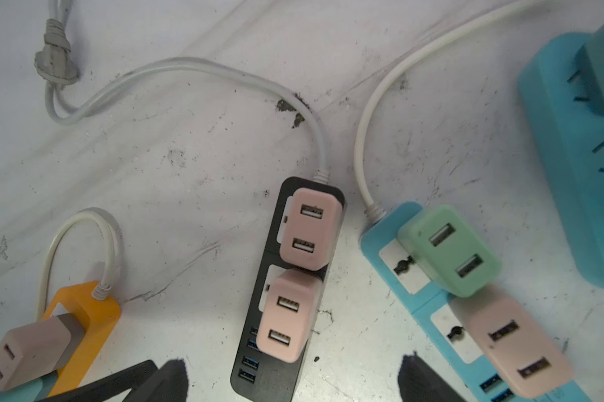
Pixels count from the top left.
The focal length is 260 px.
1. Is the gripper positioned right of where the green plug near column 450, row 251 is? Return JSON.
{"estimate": false}
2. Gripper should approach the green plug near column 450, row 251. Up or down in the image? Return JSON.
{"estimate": "up"}
